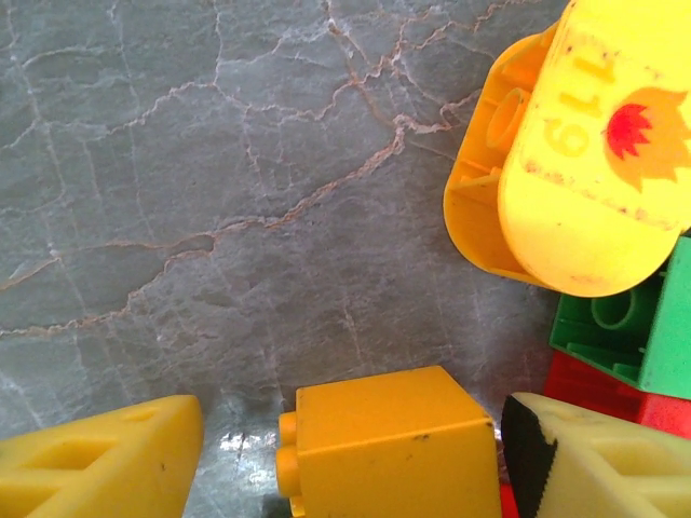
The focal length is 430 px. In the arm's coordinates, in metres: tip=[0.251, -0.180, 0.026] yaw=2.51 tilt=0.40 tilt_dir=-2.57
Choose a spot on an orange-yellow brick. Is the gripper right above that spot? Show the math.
Orange-yellow brick: pixel (394, 448)
Going straight down, the gripper lands at: (345, 417)
Gap right in the image ≈ 0.006 m
Gap up in the image ≈ 0.002 m
Image right, in the arm's axes = (cos(yaw), sin(yaw)) = (cos(2.51), sin(2.51)) = (-0.807, 0.590)
Image up, in the arm's axes = (-sin(yaw), cos(yaw)) = (-0.590, -0.807)
Move = gap right * image right + gap up * image up = 0.006 * (-0.807, 0.590) + 0.002 * (-0.590, -0.807) = (-0.006, 0.002) m
Target = tip + move = (0.251, -0.180) + (-0.006, 0.002) = (0.245, -0.178) m
Distance to move = sqrt((-0.006)^2 + 0.002^2) = 0.006 m
Lined up (within 0.02 m)? 0.006 < 0.02, so yes
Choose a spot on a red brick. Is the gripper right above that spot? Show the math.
Red brick: pixel (599, 394)
Going straight down, the gripper lands at: (345, 417)
Gap right in the image ≈ 0.058 m
Gap up in the image ≈ 0.003 m
Image right, in the arm's axes = (cos(yaw), sin(yaw)) = (cos(2.51), sin(2.51)) = (-0.807, 0.590)
Image up, in the arm's axes = (-sin(yaw), cos(yaw)) = (-0.590, -0.807)
Move = gap right * image right + gap up * image up = 0.058 * (-0.807, 0.590) + 0.003 * (-0.590, -0.807) = (-0.049, 0.032) m
Target = tip + move = (0.251, -0.180) + (-0.049, 0.032) = (0.202, -0.148) m
Distance to move = sqrt((-0.049)^2 + 0.032^2) = 0.059 m
Lined up (within 0.02 m)? 0.059 >= 0.02, so no
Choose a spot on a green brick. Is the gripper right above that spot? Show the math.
Green brick: pixel (637, 324)
Going straight down, the gripper lands at: (345, 417)
Gap right in the image ≈ 0.064 m
Gap up in the image ≈ 0.019 m
Image right, in the arm's axes = (cos(yaw), sin(yaw)) = (cos(2.51), sin(2.51)) = (-0.807, 0.590)
Image up, in the arm's axes = (-sin(yaw), cos(yaw)) = (-0.590, -0.807)
Move = gap right * image right + gap up * image up = 0.064 * (-0.807, 0.590) + 0.019 * (-0.590, -0.807) = (-0.063, 0.022) m
Target = tip + move = (0.251, -0.180) + (-0.063, 0.022) = (0.188, -0.158) m
Distance to move = sqrt((-0.063)^2 + 0.022^2) = 0.067 m
Lined up (within 0.02 m)? 0.067 >= 0.02, so no
